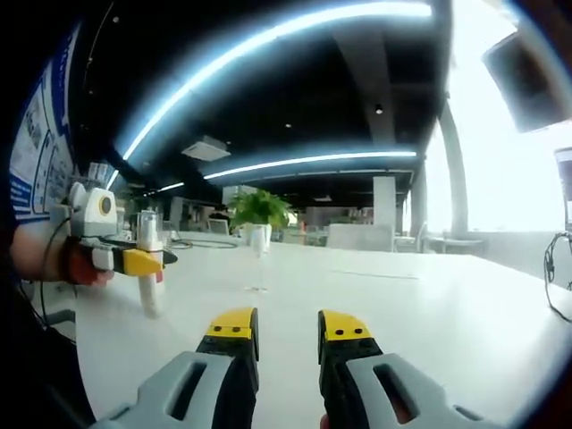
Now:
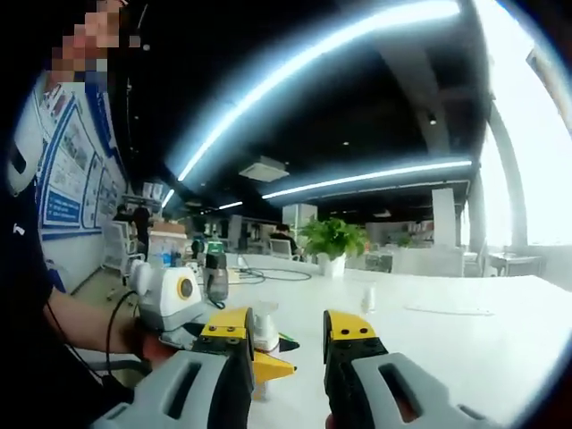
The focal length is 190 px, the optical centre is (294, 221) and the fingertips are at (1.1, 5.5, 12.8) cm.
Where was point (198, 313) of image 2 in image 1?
[114, 232]
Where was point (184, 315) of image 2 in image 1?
[102, 228]
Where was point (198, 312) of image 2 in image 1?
[114, 231]
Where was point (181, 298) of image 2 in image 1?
[102, 215]
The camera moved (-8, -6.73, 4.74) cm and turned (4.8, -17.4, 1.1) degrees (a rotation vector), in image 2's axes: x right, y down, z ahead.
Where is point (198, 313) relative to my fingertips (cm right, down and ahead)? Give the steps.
Same point in image 1: (114, 232)
Lens distortion: too large to triangulate
Depth ~ 19.8 cm
Right of the camera ~ -12.1 cm
Down from the camera ~ 11.7 cm
Offset = (right, down, depth) - fingertips = (-12.1, 11.7, 19.8) - (1.1, 5.5, 12.8) = (-13.2, 6.2, 7.0) cm
Would closing now pinch that exact spot? no
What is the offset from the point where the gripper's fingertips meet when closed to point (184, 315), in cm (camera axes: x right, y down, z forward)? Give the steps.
Same point in image 1: (102, 228)
Lens distortion: too large to triangulate
Depth ~ 16.9 cm
Right of the camera ~ -12.4 cm
Down from the camera ~ 10.6 cm
Offset = (right, down, depth) - fingertips = (-12.4, 10.6, 16.9) - (1.1, 5.5, 12.8) = (-13.5, 5.1, 4.1) cm
Would closing now pinch that exact spot? no
